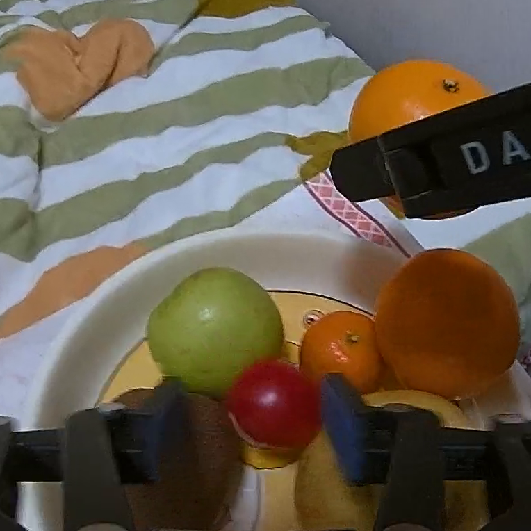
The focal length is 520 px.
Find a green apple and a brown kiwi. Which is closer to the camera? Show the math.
Green apple: at (217, 324), depth ≈ 18.7 cm
Brown kiwi: at (194, 493), depth ≈ 16.0 cm
Comparison: 16.0 < 18.7
Closer to the camera: brown kiwi
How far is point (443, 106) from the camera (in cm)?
15.3
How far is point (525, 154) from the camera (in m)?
0.078
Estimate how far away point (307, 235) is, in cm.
23.8
